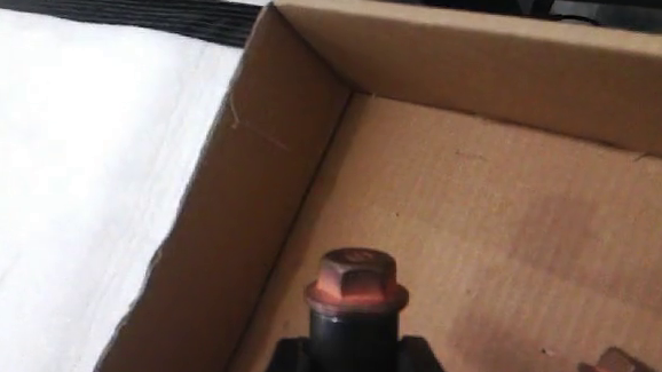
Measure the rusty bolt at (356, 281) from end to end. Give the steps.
Physical size ~ 1.6 cm
Edge pixels: (314, 281), (396, 281)
Size in the image = 396 - 314 = 82 px
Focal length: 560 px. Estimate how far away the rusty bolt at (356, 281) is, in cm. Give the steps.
Depth = focal length * physical size / size in the image = 560 * 1.6 / 82 = 10.9 cm
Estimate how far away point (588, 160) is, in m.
0.154
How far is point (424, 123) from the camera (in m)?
0.183
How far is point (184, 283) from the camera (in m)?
0.169
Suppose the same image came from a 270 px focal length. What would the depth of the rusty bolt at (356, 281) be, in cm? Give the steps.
Depth = focal length * physical size / size in the image = 270 * 1.6 / 82 = 5.3 cm
